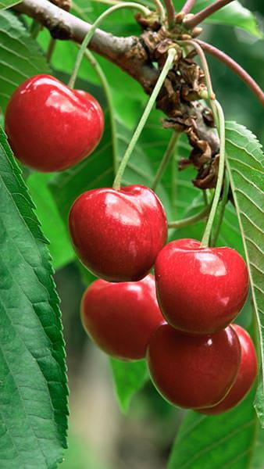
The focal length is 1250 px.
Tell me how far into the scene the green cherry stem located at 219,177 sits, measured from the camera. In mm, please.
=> 312
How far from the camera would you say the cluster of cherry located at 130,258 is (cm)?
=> 29.5
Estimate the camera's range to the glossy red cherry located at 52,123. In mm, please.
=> 311
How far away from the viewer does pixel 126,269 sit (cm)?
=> 29.6
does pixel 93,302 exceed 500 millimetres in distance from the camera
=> No.
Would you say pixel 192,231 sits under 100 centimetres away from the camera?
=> Yes.
